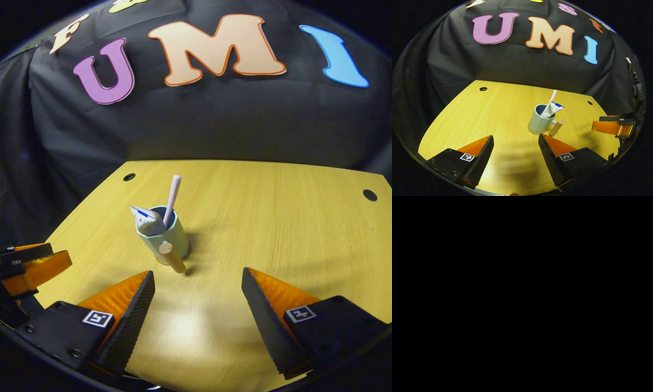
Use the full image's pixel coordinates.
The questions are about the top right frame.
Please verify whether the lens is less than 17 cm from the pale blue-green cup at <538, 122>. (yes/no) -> No.
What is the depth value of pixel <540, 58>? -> Approx. 52.6 cm.
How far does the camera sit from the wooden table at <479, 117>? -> Approx. 34.6 cm.
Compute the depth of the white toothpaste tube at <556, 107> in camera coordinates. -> Approx. 22.6 cm.
